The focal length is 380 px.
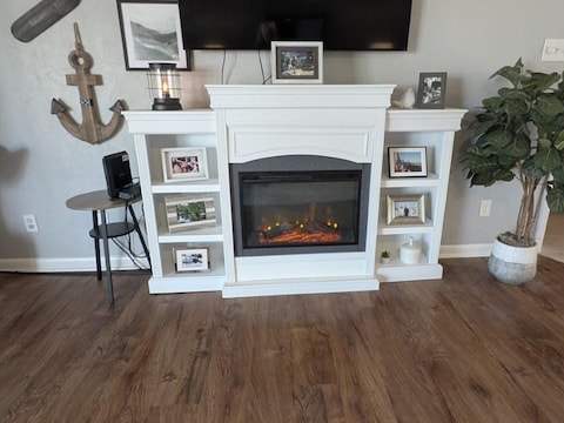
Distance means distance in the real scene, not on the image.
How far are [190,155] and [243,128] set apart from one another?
1.36 feet

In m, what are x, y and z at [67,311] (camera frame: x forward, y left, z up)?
(2.19, 1.19, -0.56)

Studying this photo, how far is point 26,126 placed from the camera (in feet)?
7.82

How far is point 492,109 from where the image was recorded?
213cm

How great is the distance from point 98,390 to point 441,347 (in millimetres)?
1548

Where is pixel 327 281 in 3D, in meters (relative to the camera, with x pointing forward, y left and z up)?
(2.32, -0.28, -0.43)

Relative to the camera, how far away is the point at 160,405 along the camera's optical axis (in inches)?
60.3

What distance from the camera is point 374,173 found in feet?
7.17

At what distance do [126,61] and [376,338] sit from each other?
6.82ft

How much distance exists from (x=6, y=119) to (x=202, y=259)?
1.44 m

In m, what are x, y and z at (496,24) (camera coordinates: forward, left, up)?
(2.31, -1.33, 1.17)

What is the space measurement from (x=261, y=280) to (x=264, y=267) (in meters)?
0.09

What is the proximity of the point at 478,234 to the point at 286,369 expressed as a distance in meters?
1.87

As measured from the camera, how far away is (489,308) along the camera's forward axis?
213 cm

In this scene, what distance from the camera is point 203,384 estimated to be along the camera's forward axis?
1633 mm

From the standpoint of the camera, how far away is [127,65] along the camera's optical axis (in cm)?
227

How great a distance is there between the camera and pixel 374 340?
1.88 m

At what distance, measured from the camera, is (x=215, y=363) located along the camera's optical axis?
5.75 feet
